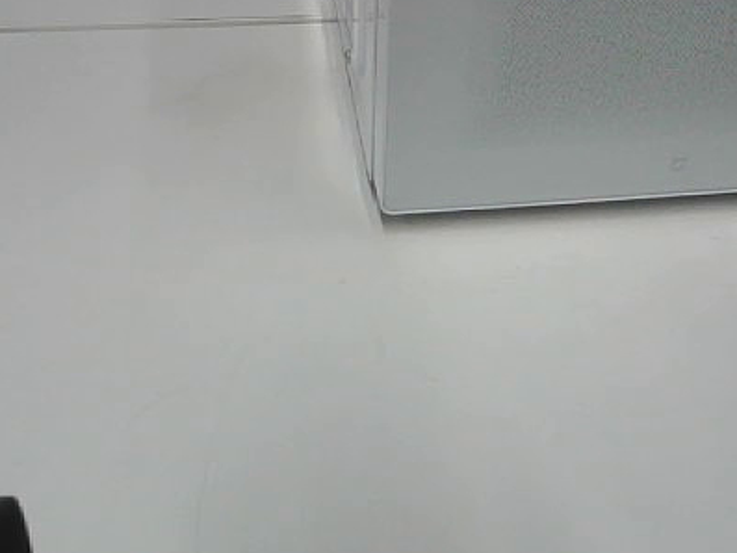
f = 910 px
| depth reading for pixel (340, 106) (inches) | 19.9 |
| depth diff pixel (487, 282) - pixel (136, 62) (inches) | -4.5 |
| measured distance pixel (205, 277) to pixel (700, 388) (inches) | 8.7 |
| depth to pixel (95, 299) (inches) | 16.1 |
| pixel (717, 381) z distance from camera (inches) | 14.9 |
